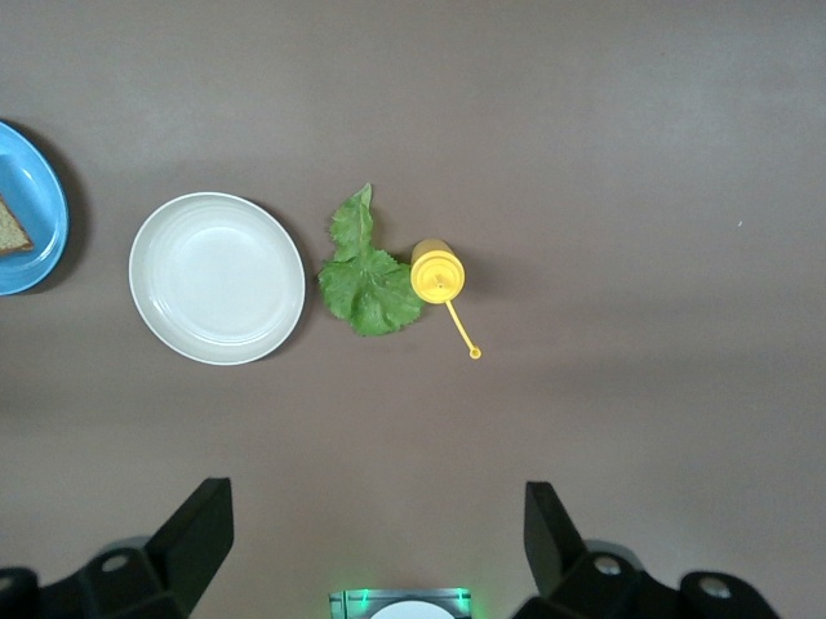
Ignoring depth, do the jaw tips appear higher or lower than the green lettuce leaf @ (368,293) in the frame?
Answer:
In the frame, the jaw tips appear lower than the green lettuce leaf @ (368,293).
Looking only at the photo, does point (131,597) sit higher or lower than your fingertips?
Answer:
In the photo, point (131,597) appears lower than the fingertips.
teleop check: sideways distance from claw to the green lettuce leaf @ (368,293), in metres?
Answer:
Looks like 0.040 m to the left.
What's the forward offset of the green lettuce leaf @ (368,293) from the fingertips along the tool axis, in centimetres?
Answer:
Still 41.3 cm.
